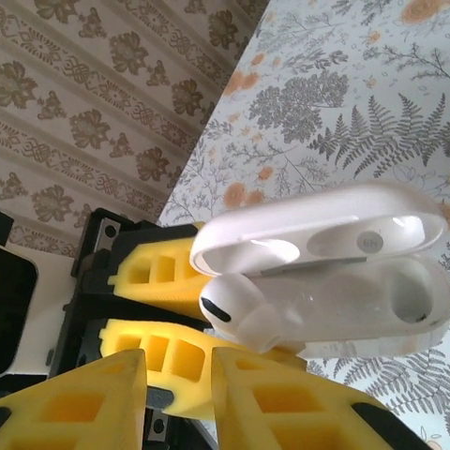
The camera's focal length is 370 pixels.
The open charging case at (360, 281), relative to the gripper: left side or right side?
Right, no doubt.
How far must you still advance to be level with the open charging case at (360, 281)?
Approximately 0.8 cm.
